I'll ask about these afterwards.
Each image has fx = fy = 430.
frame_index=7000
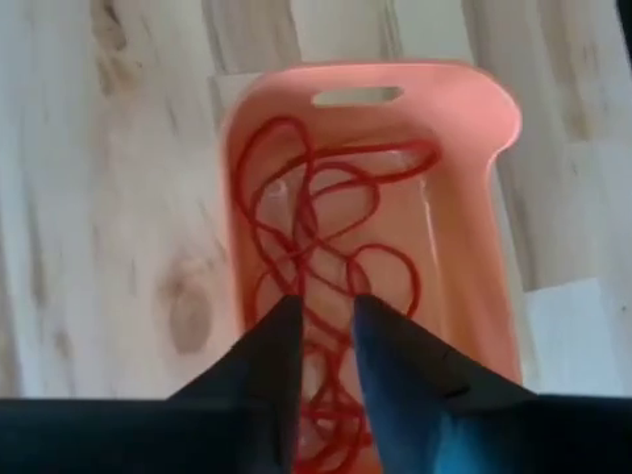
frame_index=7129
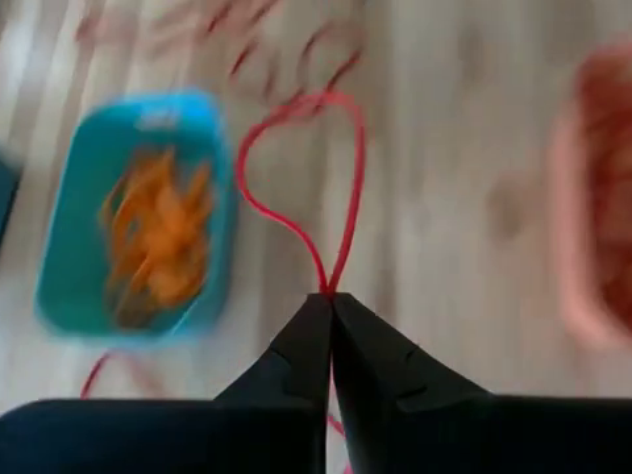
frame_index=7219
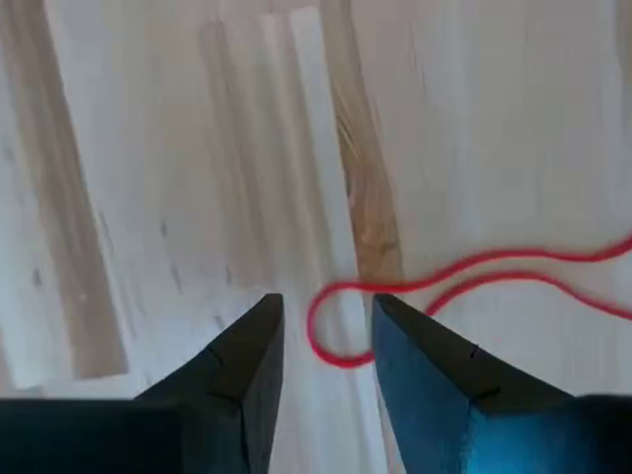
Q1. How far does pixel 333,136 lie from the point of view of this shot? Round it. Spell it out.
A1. Six inches.

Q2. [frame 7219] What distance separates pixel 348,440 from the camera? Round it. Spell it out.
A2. Six inches.

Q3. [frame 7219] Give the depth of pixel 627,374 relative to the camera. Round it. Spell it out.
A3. Six inches.

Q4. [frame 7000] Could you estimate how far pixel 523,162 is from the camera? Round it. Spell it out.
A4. Eight inches.

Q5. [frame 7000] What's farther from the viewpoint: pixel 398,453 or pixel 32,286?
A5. Pixel 32,286.

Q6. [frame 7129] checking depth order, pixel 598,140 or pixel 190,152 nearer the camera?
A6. Pixel 598,140.

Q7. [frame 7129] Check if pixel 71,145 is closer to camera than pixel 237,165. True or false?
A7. True.

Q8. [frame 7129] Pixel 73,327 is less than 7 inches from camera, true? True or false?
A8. False.

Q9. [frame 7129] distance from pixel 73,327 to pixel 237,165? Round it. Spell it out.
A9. Six inches.

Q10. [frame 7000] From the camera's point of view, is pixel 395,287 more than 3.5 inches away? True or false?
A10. True.

